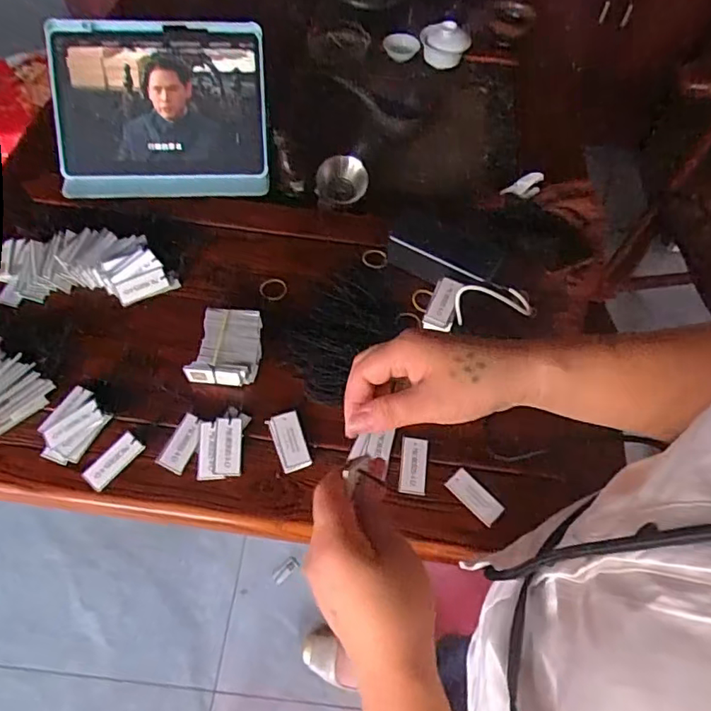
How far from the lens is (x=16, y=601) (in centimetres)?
119.1

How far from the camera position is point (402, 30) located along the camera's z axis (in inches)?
39.19

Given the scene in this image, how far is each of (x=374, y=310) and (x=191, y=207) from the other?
0.289 m

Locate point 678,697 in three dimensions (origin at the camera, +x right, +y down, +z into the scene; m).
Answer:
(0.094, 0.100, 0.160)

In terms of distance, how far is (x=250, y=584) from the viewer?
119.1 centimetres

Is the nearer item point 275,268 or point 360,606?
point 360,606

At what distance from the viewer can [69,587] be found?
119.4cm

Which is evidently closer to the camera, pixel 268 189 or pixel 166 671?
pixel 268 189

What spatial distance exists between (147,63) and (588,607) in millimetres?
776

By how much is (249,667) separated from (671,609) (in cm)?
113.3

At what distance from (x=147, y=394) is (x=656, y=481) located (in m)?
0.493

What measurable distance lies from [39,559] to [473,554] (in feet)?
3.608

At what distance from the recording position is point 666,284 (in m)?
1.515

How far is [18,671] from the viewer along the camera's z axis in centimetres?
114.7

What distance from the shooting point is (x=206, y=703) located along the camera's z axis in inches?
42.87

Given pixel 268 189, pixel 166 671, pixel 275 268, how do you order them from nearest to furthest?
pixel 275 268, pixel 268 189, pixel 166 671

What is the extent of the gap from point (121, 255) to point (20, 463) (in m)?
0.254

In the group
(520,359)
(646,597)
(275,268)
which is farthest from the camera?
(275,268)

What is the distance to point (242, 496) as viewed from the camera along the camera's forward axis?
20.89 inches

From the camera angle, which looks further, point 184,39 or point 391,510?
point 184,39

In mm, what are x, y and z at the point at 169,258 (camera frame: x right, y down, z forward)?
(-228, -119, 669)

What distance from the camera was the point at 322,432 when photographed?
0.560 m

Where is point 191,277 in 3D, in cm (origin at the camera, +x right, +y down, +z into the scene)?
(-19.9, -9.5, 66.5)
